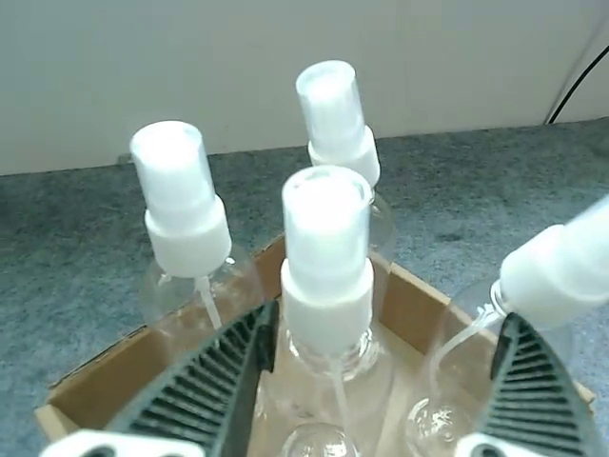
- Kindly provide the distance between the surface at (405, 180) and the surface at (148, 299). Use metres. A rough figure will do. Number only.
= 0.24
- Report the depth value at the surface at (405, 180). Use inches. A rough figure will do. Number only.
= 13
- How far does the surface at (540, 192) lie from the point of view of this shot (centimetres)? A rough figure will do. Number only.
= 33
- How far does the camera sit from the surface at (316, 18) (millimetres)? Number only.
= 298
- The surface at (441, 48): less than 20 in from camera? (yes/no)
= Yes
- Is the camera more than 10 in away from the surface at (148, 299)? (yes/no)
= No
